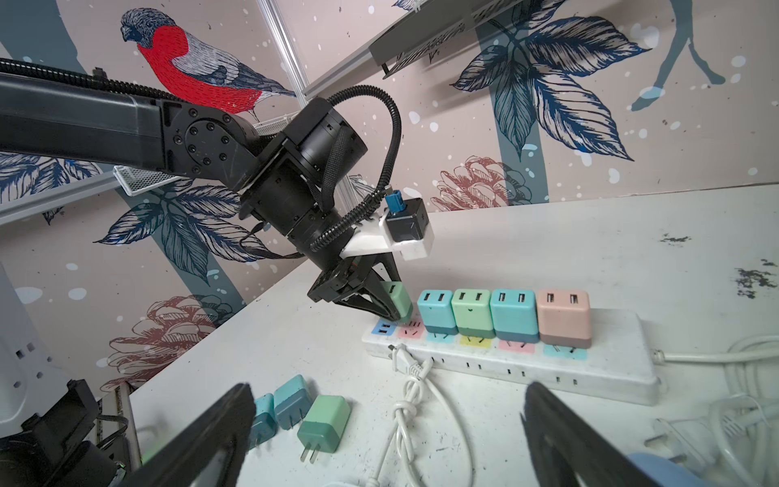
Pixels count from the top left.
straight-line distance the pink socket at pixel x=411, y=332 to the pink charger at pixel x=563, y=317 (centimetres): 17
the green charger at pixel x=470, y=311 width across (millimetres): 40
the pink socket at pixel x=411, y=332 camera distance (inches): 14
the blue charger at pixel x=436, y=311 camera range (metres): 0.32
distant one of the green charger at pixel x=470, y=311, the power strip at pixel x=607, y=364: green charger
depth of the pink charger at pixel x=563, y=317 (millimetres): 244
